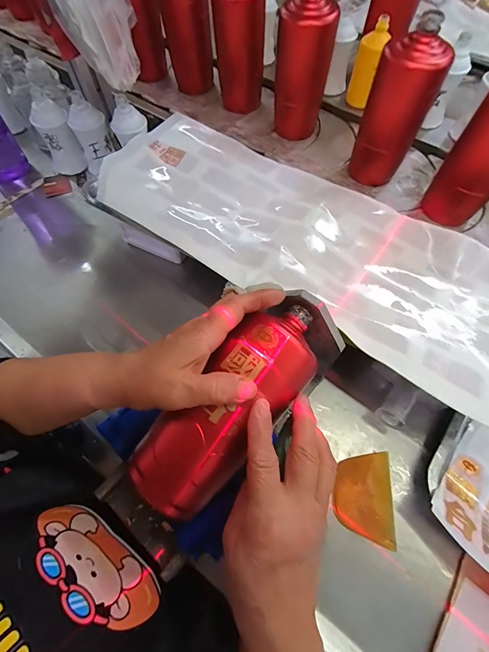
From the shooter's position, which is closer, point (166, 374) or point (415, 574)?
point (166, 374)

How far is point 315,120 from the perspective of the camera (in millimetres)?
550

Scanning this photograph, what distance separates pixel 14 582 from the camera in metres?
0.19

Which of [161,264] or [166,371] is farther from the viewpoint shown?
[161,264]

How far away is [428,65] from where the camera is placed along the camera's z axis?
367 millimetres

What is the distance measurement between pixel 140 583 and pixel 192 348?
0.690 ft

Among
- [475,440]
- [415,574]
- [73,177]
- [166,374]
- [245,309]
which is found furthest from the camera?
[73,177]

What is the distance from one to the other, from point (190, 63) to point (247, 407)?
67.0cm

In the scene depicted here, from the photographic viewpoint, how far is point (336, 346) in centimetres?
30.0

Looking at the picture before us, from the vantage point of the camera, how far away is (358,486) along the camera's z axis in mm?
320

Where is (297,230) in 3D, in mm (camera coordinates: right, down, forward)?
(72, -129, 408)

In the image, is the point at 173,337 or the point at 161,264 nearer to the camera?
the point at 173,337

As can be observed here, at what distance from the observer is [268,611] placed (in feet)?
0.61

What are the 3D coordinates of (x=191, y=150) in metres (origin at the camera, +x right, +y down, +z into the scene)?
(-0.087, -0.285, 0.495)

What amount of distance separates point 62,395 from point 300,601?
8.46 inches

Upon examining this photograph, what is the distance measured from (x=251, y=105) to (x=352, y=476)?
65.3cm

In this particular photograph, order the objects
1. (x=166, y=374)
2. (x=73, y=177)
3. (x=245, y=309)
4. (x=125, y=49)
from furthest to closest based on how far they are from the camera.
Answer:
1. (x=73, y=177)
2. (x=125, y=49)
3. (x=245, y=309)
4. (x=166, y=374)

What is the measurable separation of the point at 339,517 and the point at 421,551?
8.3 centimetres

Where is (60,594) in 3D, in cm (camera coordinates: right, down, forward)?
(-12.6, 18.3, 20.7)

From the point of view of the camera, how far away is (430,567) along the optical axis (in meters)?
0.29

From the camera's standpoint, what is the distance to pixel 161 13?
508 millimetres

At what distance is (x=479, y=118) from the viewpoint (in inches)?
14.45

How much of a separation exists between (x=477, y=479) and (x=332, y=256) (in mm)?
299
